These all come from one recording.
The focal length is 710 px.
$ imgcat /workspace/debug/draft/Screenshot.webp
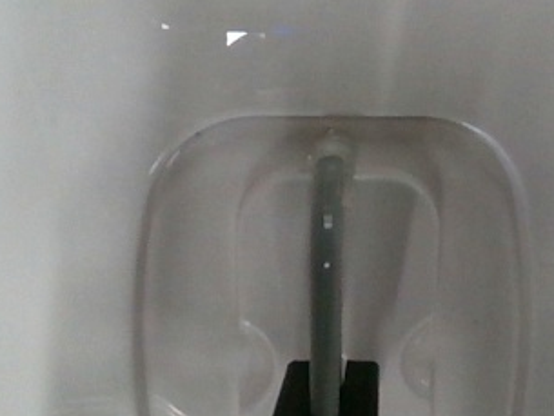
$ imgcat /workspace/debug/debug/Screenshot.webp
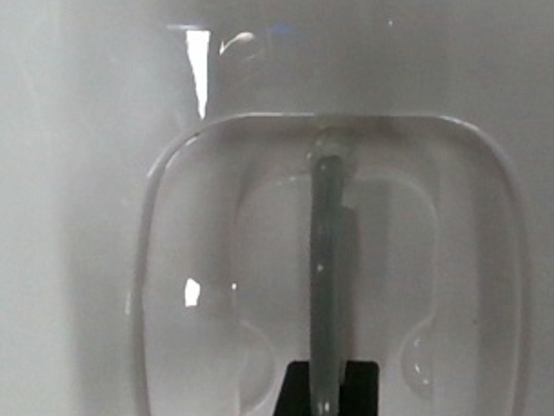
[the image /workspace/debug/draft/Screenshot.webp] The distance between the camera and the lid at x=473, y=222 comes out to 17.0 centimeters.
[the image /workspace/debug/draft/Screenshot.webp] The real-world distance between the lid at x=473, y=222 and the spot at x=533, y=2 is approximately 5.5 centimeters.
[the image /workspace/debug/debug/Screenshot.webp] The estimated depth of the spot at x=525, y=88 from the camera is 15.1 centimeters.
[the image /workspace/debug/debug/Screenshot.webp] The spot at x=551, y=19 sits 14.6 centimeters from the camera.
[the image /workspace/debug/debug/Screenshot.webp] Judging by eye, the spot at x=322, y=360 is 15.3 centimeters from the camera.
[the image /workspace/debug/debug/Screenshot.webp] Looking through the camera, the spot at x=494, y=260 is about 16.2 centimeters away.
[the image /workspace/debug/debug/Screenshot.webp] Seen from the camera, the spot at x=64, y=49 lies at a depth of 15.9 centimeters.
